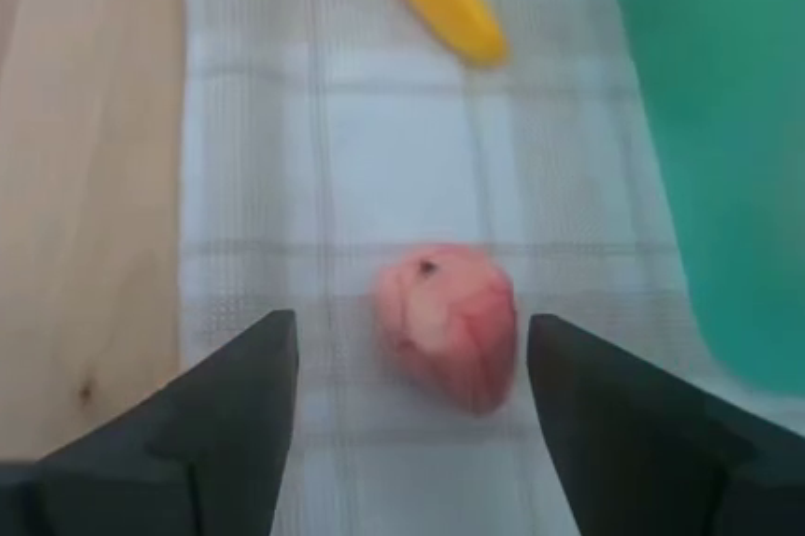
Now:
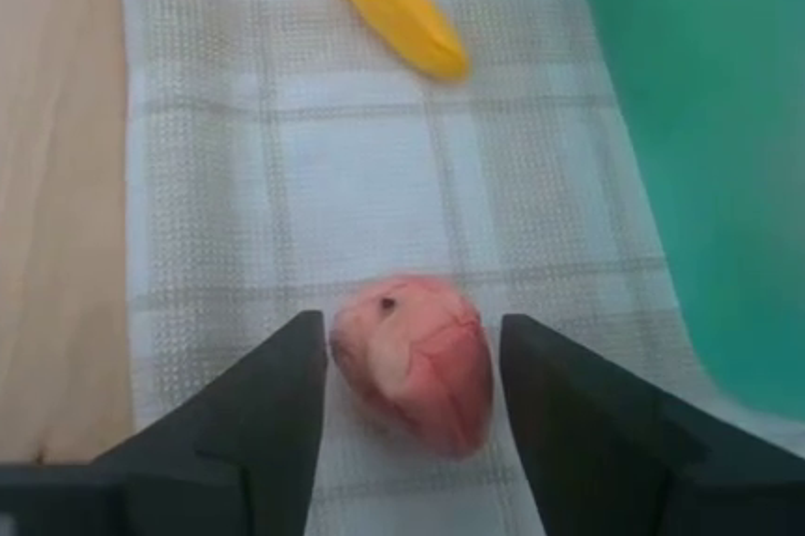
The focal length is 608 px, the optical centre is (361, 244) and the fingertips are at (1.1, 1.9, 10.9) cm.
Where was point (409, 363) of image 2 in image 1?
[446, 321]
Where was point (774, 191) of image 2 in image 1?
[786, 181]
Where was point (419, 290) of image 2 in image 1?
[456, 257]
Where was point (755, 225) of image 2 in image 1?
[766, 211]
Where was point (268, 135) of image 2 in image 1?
[315, 106]
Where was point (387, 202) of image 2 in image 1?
[424, 175]
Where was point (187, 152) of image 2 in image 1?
[239, 115]
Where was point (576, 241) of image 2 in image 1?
[596, 223]
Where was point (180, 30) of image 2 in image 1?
[238, 0]
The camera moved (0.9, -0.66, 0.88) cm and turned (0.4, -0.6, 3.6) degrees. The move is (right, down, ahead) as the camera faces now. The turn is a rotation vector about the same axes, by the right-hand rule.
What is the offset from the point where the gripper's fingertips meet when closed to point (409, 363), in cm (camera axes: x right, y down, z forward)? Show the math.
Match in image 1: (446, 321)
Lens distortion: small
With the camera's turn undone = (446, 321) rotated by (-0.4, 0.6, -3.6) degrees = (457, 320)
Disparity in x = 457 - 409 = 48 px
Pixels from centre = 457 - 361 = 96 px
Depth = (focal length × move right - pixels from centre × move ahead) / disparity = (608 × 0.9 - 96 × 0.88) / 48 = (547.2 - 84.48) / 48 = 462.72 / 48 = 9.6 cm
Right of the camera = (x - centre x) × depth / focal length = (409 - 361) × 9.6 / 608 = 0.8 cm
Down from the camera = (y - centre y) × depth / focal length = (363 - 244) × 9.6 / 608 = 1.9 cm
Offset = (right, down, depth) - fingertips = (0.8, 1.9, 9.6) - (1.1, 1.9, 10.9) = (-0.3, 0.0, -1.3) cm
Between the fingers? yes
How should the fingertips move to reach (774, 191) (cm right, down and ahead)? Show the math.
Match in image 1: (786, 181)
Lens distortion: small
With the camera's turn undone = (786, 181) rotated by (-0.4, 0.6, -3.6) degrees = (790, 158)
Disparity in y = 158 - 191 = -33 px
Pixels from centre = 158 - 244 = -86 px
Depth = (focal length × move down - pixels from centre × move ahead) / disparity = (608 × (-0.66) - (-86) × 0.88) / (-33) = (-401.28 - (-75.68)) / (-33) = -325.6 / (-33) = 9.9 cm
Right of the camera = (x - centre x) × depth / focal length = (774 - 361) × 9.9 / 608 = 6.7 cm
Down from the camera = (y - centre y) × depth / focal length = (191 - 244) × 9.9 / 608 = -0.9 cm
Offset = (right, down, depth) - fingertips = (6.7, -0.9, 9.9) - (1.1, 1.9, 10.9) = (5.6, -2.8, -1.0) cm
Between the fingers? no
